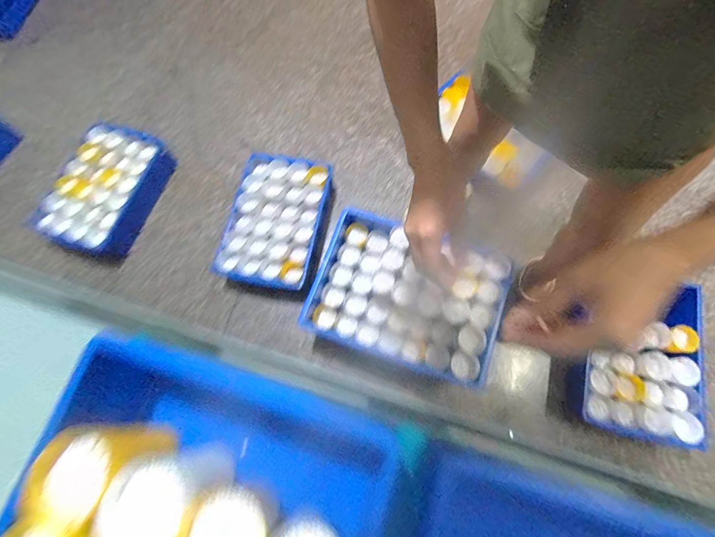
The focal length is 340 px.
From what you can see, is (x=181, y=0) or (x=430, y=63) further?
(x=181, y=0)

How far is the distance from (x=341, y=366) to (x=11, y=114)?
1.373 meters

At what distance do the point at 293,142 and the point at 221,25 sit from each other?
0.598 metres

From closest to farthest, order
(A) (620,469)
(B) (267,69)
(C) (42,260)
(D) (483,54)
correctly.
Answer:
(D) (483,54)
(A) (620,469)
(C) (42,260)
(B) (267,69)

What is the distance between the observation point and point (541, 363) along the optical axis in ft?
3.015

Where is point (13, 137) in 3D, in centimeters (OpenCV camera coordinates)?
(-114.3, -43.4, 112.8)

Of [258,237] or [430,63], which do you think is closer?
[430,63]

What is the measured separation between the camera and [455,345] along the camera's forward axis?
0.894 metres

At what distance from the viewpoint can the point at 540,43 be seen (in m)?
0.442

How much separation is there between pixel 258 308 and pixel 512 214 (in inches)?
33.71

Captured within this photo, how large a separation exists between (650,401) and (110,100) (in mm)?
1861

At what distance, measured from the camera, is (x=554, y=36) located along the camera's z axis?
43.2 centimetres

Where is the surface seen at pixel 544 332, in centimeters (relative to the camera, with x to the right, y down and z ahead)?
(50.6, 17.5, 92.0)

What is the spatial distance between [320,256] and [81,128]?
1.043 metres

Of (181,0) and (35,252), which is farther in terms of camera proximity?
(181,0)

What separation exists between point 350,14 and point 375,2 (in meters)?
1.140

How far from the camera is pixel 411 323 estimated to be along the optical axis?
90.5cm

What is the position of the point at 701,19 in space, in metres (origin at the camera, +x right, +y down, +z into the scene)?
(0.355, -0.257, 0.350)

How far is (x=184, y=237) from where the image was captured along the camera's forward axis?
1084 mm

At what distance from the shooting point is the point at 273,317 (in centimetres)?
100.8

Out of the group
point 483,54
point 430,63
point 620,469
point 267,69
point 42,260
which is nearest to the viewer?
point 430,63

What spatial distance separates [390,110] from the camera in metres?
1.194

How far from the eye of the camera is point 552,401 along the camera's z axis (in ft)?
2.958
